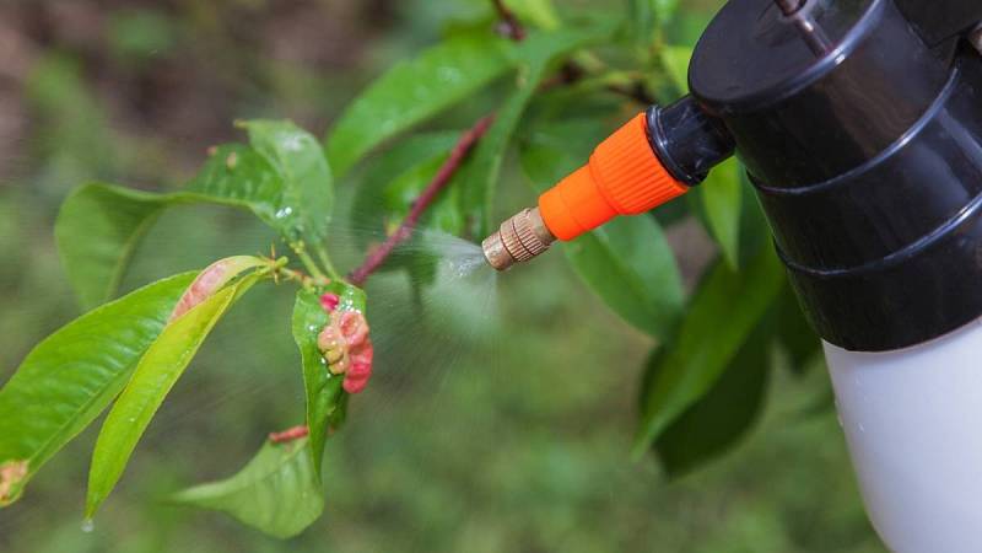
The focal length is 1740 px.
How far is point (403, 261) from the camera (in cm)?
61.6
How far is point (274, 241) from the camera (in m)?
0.590
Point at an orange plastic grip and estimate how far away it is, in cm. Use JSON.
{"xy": [610, 184], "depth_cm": 50.8}
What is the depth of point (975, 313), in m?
0.495
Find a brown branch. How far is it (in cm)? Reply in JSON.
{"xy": [421, 202], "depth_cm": 68.3}
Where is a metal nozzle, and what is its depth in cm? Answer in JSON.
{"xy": [518, 240], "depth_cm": 52.2}
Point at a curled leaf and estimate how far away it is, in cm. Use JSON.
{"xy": [152, 388], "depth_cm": 51.1}
